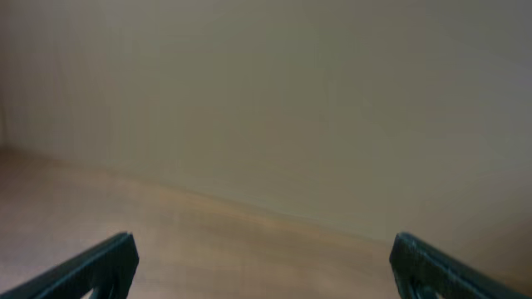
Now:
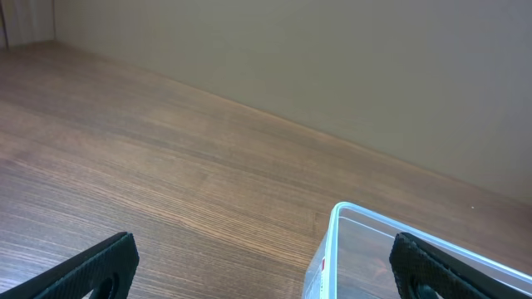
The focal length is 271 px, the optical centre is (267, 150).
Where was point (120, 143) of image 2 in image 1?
hidden
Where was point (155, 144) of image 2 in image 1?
hidden
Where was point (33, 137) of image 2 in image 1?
out of view
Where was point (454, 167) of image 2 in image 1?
[391, 238]
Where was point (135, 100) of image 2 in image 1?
[84, 216]
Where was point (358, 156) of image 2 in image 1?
[302, 241]
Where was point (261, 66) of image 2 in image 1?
[207, 164]
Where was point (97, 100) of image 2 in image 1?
[45, 226]
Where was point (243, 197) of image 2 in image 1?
out of view
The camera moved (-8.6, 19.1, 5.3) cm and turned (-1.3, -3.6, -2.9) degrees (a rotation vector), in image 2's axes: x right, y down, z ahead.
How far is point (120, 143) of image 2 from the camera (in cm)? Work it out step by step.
In image 1: hidden, so can't triangulate
Depth by eye ≈ 38.0 cm
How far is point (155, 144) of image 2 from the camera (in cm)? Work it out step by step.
In image 1: hidden, so can't triangulate
Depth by eye ≈ 40.3 cm
